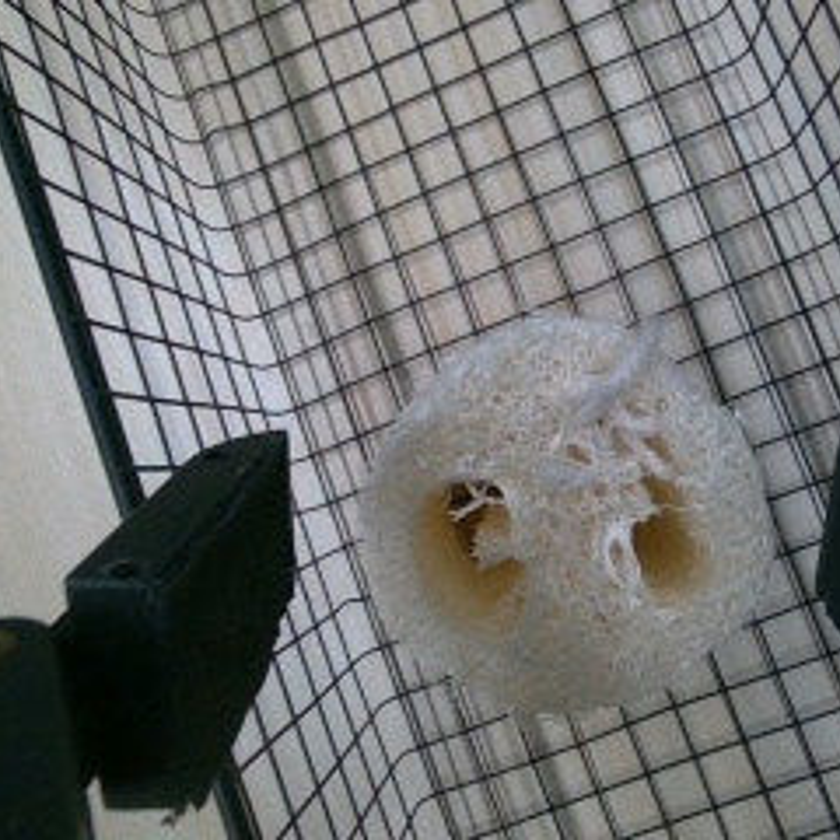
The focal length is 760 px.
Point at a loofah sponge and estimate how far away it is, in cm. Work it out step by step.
Position in the image: (568, 547)
Endpoints: (418, 656), (701, 395)
Span in pixels = sqrt((701 - 418)**2 + (656 - 395)**2) = 385 px
Actual span ~ 5.8 cm
Depth = focal length * actual span / span in pixels = 760 * 5.8 / 385 = 11.4 cm
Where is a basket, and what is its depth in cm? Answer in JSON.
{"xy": [330, 183], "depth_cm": 20.3}
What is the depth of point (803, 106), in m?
0.17
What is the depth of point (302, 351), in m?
0.20
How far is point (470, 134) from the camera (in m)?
0.20
